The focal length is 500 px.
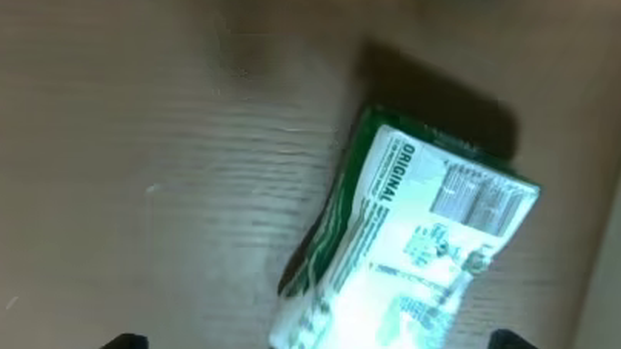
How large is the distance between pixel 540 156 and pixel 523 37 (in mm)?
39

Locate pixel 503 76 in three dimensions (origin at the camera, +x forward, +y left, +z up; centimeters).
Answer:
(15.7, -6.0, 3.1)

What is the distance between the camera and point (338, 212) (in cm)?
14.7

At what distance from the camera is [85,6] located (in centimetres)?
15.3

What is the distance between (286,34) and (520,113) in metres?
0.08

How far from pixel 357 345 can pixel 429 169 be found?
0.200 feet

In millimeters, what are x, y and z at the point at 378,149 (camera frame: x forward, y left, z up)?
(136, -18, 7)

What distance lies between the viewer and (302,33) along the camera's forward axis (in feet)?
0.51

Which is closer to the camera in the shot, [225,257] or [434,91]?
[434,91]

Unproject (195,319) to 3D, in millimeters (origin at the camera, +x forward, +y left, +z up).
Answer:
(190, 44, -55)

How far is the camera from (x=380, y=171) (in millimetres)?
137

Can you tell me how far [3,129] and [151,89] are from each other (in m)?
0.05

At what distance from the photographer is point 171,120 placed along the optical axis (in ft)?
0.54

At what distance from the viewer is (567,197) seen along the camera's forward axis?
17.0 centimetres

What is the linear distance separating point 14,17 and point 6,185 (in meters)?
0.06

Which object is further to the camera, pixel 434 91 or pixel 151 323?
pixel 151 323

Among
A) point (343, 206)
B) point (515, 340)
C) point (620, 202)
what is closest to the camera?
point (515, 340)

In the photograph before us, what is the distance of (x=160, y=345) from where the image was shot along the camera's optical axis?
0.19 metres

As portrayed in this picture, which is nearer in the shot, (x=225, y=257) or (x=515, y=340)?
(x=515, y=340)

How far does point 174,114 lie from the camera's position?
0.537 ft

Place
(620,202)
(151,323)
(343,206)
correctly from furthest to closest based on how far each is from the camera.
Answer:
(151,323) > (620,202) > (343,206)

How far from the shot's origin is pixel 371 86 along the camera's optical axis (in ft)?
0.52

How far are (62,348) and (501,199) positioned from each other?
174 mm
